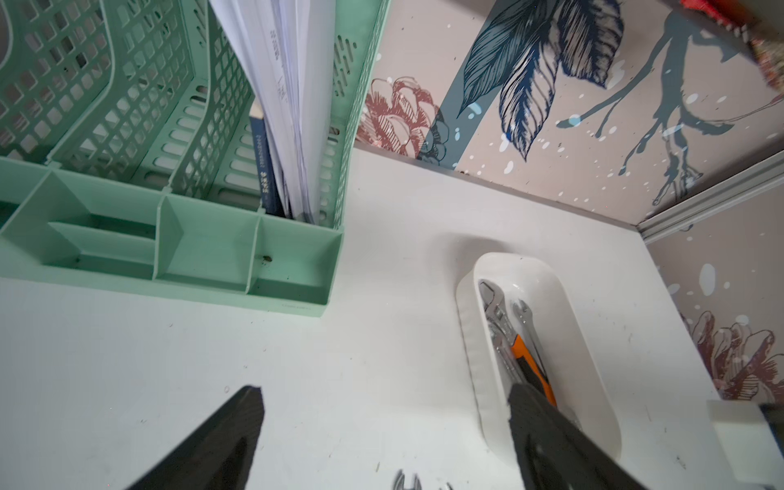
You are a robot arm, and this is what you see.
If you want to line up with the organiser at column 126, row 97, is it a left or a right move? left
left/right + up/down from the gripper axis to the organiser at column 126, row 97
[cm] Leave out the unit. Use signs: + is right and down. (-28, -8)
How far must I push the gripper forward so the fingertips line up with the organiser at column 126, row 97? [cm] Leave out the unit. 27
